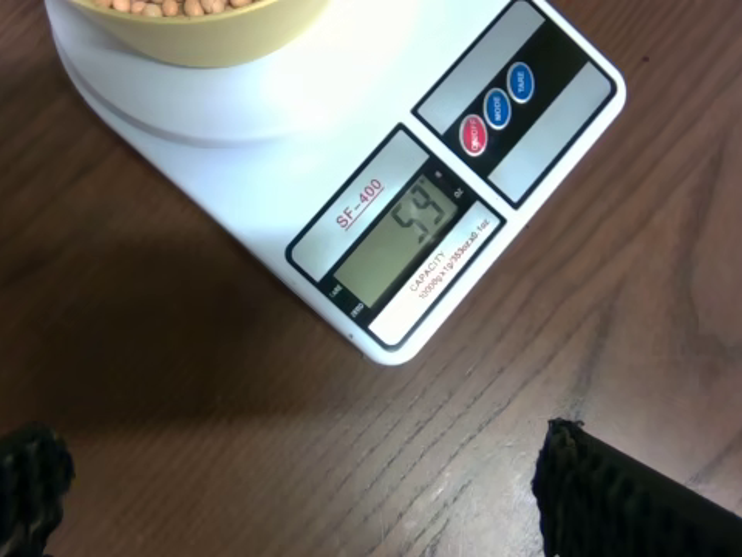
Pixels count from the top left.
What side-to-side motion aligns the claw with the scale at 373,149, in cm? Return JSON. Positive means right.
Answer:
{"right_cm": 2.5}
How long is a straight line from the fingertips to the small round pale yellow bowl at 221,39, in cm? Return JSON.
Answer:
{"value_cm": 11.6}
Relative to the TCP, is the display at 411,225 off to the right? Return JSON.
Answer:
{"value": true}
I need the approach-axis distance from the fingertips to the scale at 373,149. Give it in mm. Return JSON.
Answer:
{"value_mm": 119}
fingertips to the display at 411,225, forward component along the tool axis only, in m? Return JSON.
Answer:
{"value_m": 0.107}
